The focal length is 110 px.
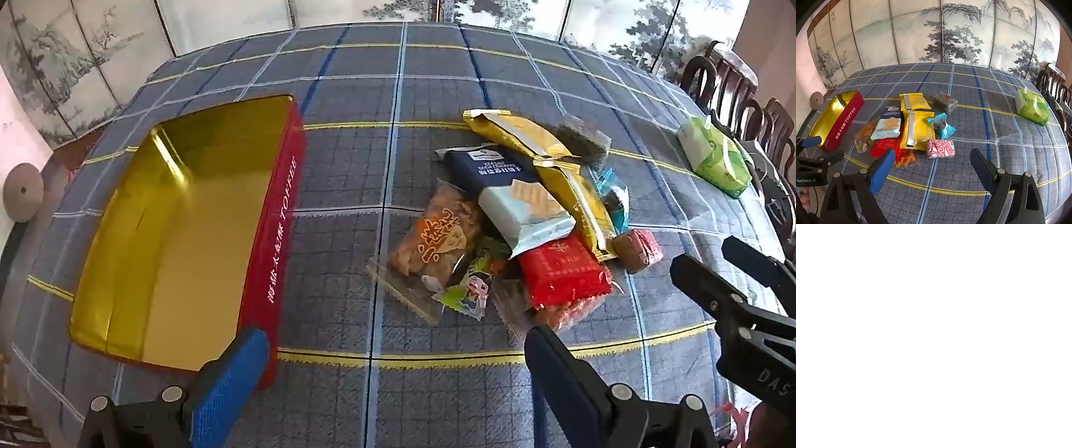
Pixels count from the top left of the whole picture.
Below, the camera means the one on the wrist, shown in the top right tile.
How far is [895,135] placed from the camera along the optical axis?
0.192 metres

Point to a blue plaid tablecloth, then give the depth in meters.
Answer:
(985,96), 0.309 meters

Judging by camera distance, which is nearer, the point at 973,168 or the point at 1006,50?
the point at 973,168

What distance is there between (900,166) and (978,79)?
0.416 meters

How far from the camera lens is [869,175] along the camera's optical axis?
62 mm

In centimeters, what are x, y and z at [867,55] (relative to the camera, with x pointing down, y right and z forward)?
(-74.7, -74.7, 89.9)

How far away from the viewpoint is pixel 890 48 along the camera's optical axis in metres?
0.870

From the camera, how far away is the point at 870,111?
0.956ft

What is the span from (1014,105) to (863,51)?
1.434 meters

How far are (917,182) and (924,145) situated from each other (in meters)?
0.070

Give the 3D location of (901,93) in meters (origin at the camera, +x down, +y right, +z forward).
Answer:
(-0.088, -0.103, 0.340)

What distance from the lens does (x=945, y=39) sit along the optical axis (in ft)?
2.422

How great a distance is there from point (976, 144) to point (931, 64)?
0.468 m

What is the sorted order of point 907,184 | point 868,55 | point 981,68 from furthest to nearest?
point 868,55 > point 981,68 > point 907,184

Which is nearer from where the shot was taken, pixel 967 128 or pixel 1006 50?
pixel 967 128

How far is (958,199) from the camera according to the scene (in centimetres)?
13.6

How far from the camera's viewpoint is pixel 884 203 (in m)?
0.129

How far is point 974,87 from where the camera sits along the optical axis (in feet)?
1.136
